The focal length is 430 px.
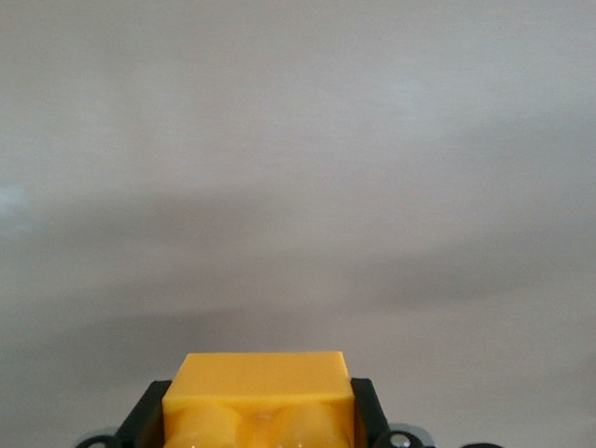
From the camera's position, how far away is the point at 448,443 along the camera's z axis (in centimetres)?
33.7

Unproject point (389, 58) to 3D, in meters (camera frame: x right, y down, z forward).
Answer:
(0.061, -0.110, 0.288)

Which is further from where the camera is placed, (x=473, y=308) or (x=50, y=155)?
(x=473, y=308)

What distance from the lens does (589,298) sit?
0.329m

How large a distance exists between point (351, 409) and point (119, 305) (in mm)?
213

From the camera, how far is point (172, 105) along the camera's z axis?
0.916 feet

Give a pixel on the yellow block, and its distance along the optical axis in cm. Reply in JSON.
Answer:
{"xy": [258, 390], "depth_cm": 14.2}

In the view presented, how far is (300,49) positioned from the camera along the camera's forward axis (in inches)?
11.09

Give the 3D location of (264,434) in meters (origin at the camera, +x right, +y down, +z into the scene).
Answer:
(-0.011, 0.067, 0.135)

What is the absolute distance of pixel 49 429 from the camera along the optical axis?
0.999ft

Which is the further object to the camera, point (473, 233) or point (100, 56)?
point (473, 233)

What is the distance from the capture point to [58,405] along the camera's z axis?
11.91 inches

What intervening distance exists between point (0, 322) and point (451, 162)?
33.3 centimetres

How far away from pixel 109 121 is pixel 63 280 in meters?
0.113

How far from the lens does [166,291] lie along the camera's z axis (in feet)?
0.976

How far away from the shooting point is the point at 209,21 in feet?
0.898

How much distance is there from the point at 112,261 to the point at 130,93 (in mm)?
112

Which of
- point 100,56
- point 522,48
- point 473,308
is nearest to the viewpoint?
point 100,56
